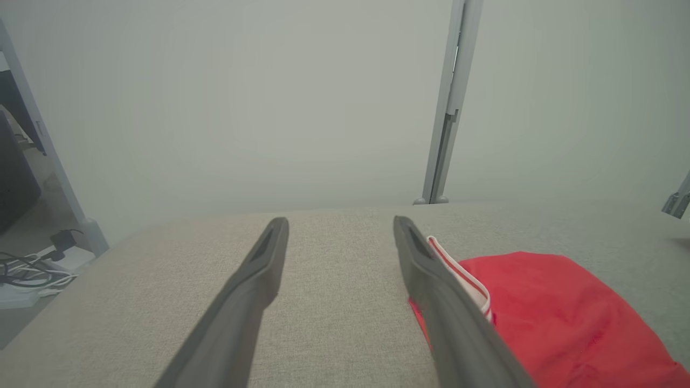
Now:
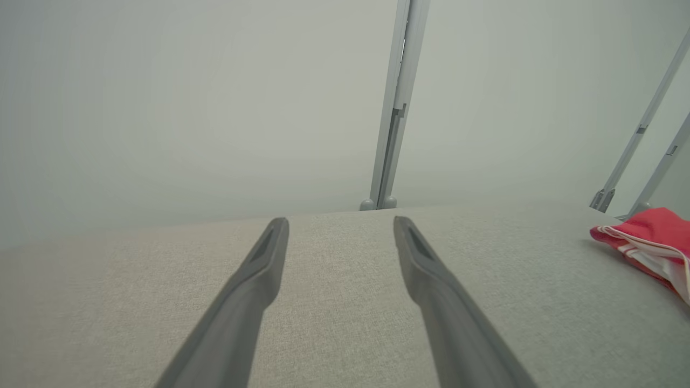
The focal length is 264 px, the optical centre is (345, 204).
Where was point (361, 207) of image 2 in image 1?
[413, 204]
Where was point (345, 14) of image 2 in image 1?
[403, 33]
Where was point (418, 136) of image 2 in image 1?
[470, 138]
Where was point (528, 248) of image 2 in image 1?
[571, 237]
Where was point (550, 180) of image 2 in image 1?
[614, 182]
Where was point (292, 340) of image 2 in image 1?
[366, 284]
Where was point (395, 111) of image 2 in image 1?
[448, 116]
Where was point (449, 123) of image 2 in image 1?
[501, 125]
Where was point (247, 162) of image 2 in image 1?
[316, 163]
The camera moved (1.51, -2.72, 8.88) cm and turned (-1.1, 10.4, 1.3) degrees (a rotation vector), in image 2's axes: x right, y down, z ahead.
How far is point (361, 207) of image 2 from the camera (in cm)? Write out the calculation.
Same point in image 1: (413, 204)
Lens distortion: small
With the camera's turn undone = (413, 204) rotated by (1.1, -10.4, -1.3) degrees = (364, 198)
Shift in y = 198 − 207 = -9 px, too small to triangulate
Depth by eye ≈ 76.7 cm
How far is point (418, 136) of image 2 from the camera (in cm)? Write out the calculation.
Same point in image 1: (470, 138)
Lens distortion: small
With the camera's turn undone = (470, 138) rotated by (1.1, -10.4, -1.3) degrees = (414, 135)
Shift in x = 414 − 418 = -4 px, too small to triangulate
Depth by eye ≈ 71.2 cm
